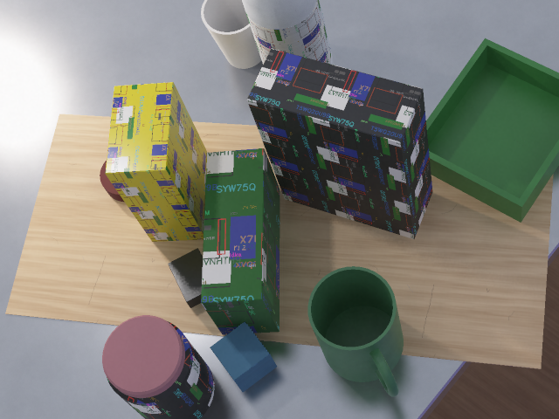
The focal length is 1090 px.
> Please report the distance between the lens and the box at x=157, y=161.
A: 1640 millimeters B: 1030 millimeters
B
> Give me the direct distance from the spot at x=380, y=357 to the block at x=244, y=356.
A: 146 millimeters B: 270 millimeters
A
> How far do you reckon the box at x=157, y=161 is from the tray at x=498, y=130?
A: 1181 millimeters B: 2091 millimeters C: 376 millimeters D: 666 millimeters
C
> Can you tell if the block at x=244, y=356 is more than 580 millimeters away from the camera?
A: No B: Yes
B
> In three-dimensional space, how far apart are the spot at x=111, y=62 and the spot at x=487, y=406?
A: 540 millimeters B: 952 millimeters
B
